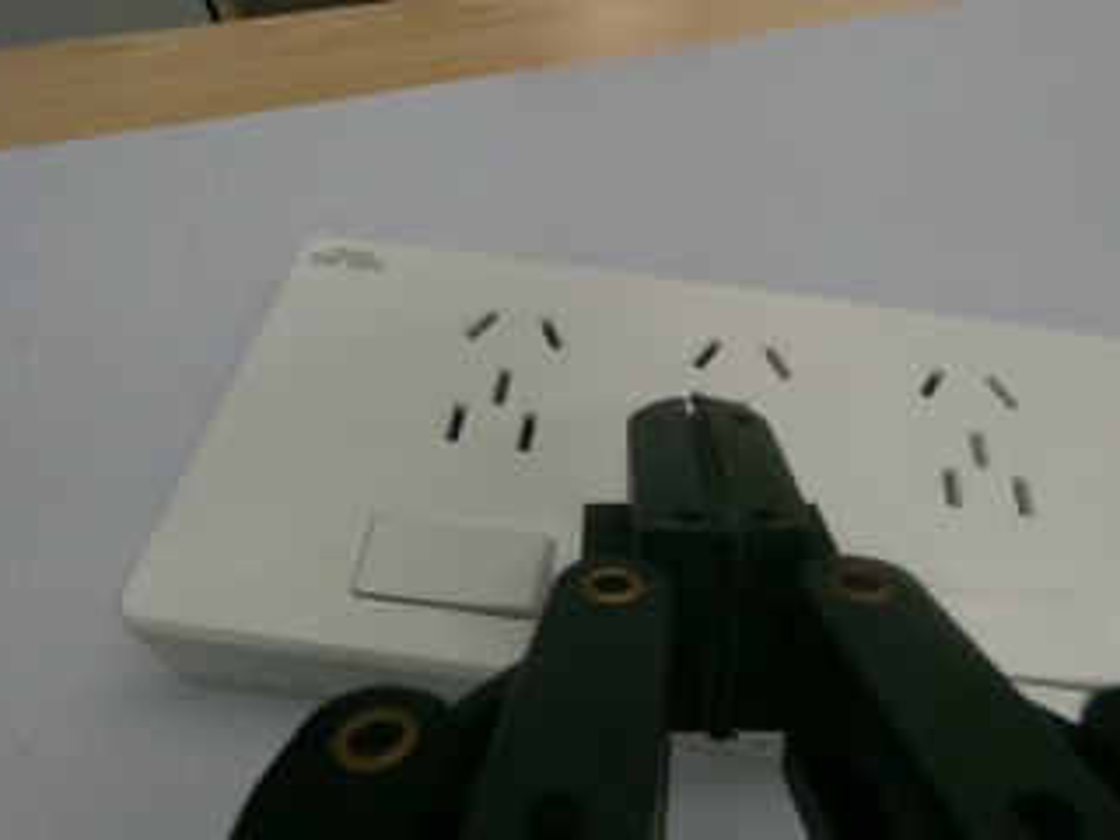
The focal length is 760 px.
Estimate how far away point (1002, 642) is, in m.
0.118
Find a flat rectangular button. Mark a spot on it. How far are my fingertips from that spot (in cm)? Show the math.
Where the fingertips would meet: pixel (678, 470), depth ≈ 11.4 cm
Flat rectangular button: pixel (453, 565), depth ≈ 11.8 cm
Forward = object depth - fingertip depth = 11.8 - 11.4 = 0.4 cm
Right of the fingertips ≈ -3.4 cm
Down from the fingertips ≈ 1.5 cm
Straight-line distance = √(forward² + right² + down²) = √(0.4² + (-3.4)² + 1.5²) = 3.7 cm
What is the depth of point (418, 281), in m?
0.155
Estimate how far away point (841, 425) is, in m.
0.140
